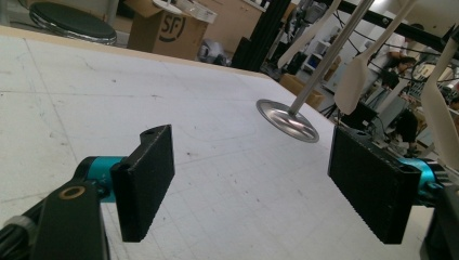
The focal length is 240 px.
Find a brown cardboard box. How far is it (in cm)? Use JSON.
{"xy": [166, 33], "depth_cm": 170.7}
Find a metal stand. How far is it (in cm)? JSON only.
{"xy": [283, 116], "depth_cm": 46.9}
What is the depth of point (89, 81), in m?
0.289
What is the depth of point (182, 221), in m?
0.188
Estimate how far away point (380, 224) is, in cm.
7.4
